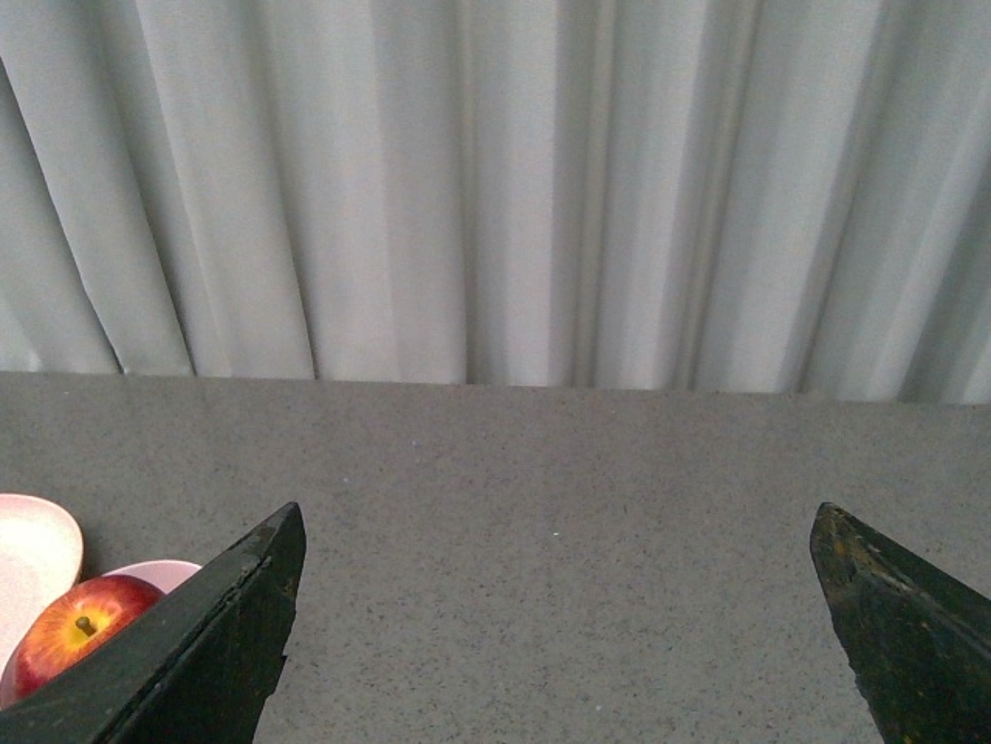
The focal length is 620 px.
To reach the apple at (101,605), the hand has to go left.
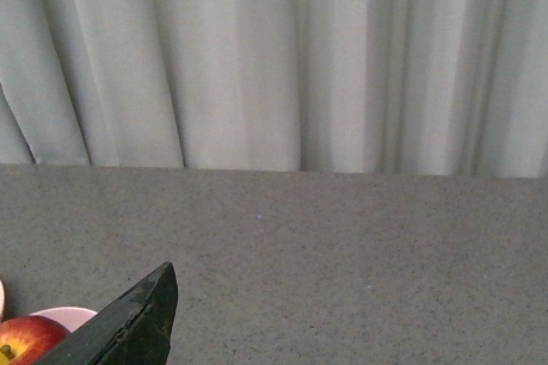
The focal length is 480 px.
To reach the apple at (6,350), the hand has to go left.
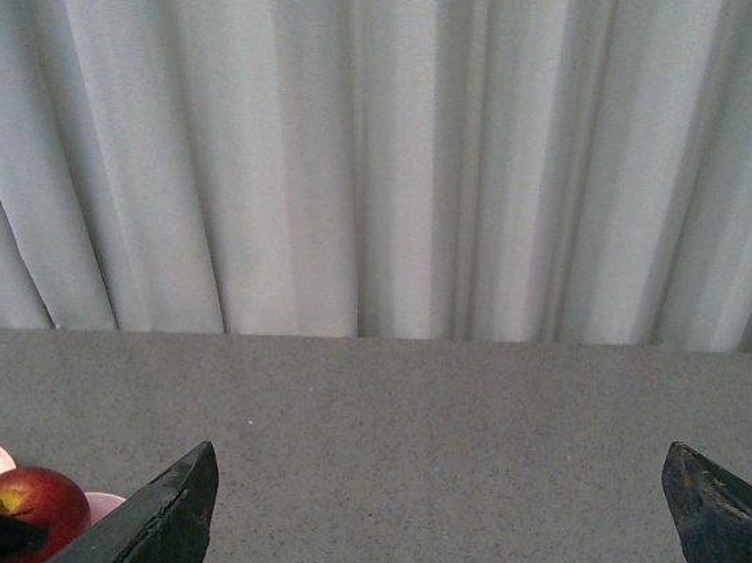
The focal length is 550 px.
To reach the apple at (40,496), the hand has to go left.
